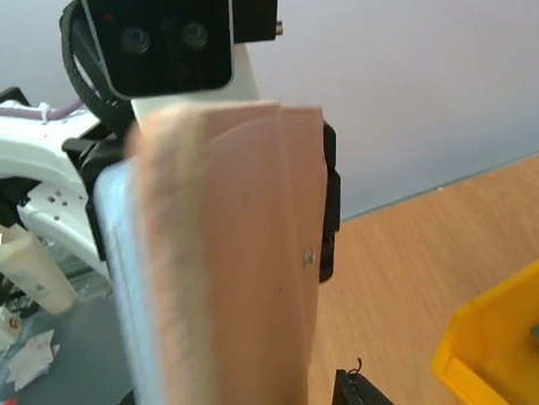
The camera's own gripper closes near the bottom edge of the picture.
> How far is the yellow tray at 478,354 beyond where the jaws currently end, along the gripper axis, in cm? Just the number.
25.6
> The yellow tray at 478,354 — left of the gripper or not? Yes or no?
No
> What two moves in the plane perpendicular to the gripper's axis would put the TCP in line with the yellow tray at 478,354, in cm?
right by 21.0 / down by 20.6
